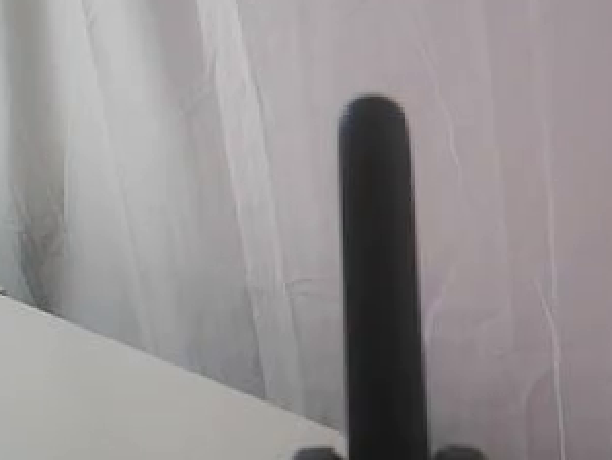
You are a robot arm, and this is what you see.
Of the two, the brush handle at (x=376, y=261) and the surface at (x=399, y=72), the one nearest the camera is the brush handle at (x=376, y=261).
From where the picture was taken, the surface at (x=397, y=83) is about 0.828 m away.
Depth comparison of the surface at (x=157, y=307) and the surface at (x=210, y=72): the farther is the surface at (x=157, y=307).
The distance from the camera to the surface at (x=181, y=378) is 1.003 m.
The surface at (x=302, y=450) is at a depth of 0.855 m.
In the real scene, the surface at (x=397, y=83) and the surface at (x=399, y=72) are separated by 0.009 m, point to point.
